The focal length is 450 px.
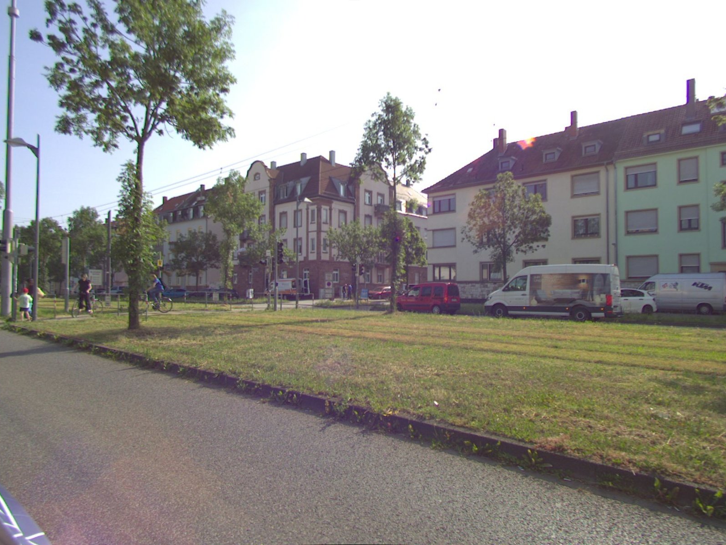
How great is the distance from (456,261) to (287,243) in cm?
2367

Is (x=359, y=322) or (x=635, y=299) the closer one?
(x=359, y=322)

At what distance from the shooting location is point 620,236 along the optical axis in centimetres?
3263

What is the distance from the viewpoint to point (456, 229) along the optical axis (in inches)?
1620

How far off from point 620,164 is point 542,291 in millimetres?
18041

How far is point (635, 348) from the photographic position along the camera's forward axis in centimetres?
938

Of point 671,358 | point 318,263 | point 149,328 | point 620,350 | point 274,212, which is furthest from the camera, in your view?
point 274,212

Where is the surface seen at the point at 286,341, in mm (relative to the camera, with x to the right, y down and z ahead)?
(-1814, 1562, 10592)

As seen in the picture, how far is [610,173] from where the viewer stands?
109 ft

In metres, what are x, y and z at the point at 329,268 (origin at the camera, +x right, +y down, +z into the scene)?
(-4.04, -0.42, 54.27)

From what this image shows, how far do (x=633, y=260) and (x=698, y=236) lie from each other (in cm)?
396

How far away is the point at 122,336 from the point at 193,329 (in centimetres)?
311

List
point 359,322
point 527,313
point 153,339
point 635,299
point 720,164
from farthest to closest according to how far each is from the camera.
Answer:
1. point 720,164
2. point 635,299
3. point 527,313
4. point 359,322
5. point 153,339

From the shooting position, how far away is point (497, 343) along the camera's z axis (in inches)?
406

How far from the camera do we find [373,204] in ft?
199

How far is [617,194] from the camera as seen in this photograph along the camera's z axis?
32849 millimetres

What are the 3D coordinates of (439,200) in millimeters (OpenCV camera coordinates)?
(7168, -6531, 42641)

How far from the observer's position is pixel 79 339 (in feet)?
35.2

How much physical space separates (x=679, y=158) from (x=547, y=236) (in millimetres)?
10734

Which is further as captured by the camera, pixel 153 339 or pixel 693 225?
pixel 693 225

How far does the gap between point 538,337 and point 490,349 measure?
2.99 metres

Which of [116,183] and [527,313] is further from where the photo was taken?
[527,313]

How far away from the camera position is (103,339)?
1074 centimetres
